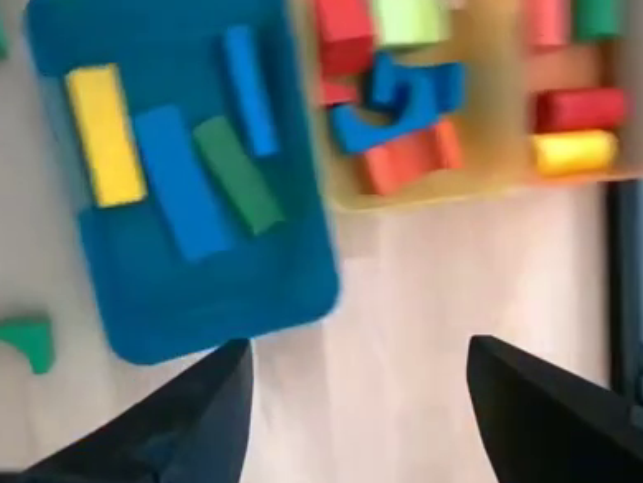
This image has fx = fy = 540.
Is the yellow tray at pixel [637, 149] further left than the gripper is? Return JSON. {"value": false}
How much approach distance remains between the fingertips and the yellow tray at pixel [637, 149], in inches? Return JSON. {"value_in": 11.7}
